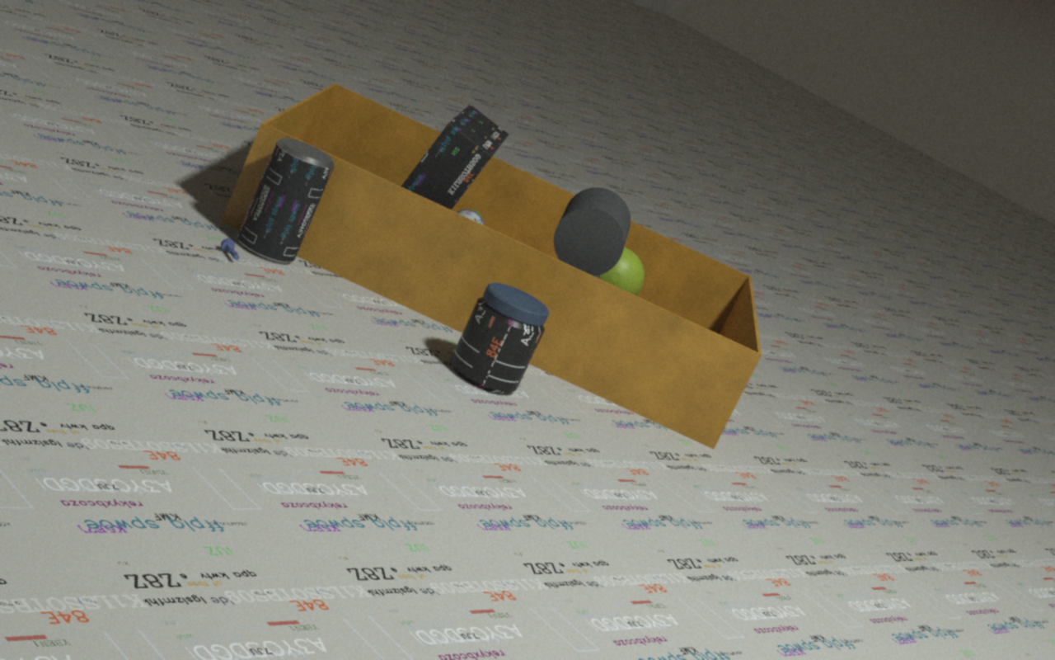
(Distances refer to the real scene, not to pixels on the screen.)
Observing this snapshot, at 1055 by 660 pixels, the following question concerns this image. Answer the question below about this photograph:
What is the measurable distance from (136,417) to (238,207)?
0.604 m

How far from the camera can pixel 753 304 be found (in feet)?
7.074

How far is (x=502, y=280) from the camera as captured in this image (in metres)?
1.932

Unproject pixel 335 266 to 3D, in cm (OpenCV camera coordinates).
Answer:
(-21.2, -7.0, 194.6)

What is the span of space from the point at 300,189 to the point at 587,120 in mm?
1978

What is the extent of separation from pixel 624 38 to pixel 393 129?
3583 mm

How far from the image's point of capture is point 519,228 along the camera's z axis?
7.613ft

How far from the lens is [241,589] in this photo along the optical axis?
1.187m

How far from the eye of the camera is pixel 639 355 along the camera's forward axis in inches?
76.29

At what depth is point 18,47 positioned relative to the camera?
226.5cm

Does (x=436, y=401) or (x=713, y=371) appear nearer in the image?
(x=436, y=401)

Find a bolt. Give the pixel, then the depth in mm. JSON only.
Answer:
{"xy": [229, 247], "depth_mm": 1840}

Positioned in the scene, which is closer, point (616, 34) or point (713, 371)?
point (713, 371)

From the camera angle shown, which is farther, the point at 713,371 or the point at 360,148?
the point at 360,148

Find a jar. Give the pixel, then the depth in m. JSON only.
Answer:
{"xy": [499, 338], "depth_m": 1.779}

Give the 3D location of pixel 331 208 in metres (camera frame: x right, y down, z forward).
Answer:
(-0.214, -0.133, 1.930)

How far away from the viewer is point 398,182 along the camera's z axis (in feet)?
7.613

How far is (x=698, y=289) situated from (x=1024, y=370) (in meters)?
1.191

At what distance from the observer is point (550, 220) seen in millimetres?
2314
